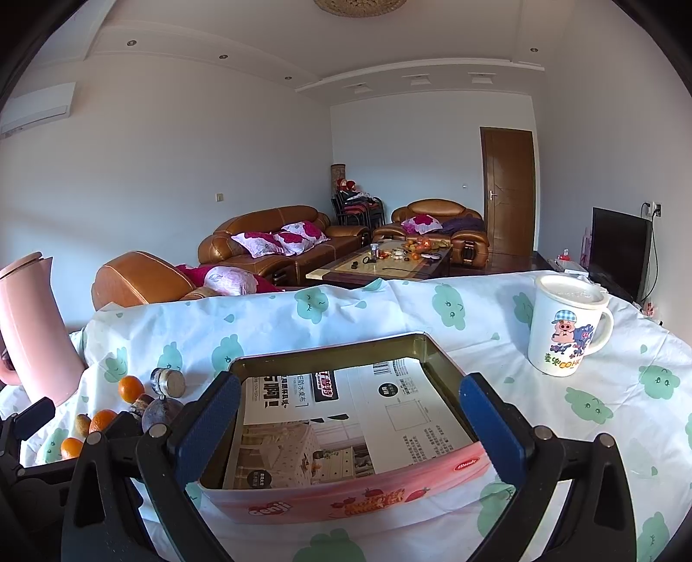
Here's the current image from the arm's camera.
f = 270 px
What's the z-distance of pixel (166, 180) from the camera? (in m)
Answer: It's about 1.89 m away.
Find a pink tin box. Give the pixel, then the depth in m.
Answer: (346, 437), 0.20 m
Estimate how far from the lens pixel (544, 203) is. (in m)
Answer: Pixel (544, 203) sits about 3.09 m away.
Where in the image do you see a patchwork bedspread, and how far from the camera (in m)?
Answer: There isn't a patchwork bedspread in this view.
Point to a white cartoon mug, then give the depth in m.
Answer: (567, 331), 0.20 m
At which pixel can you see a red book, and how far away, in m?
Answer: I don't see any red book in this image.
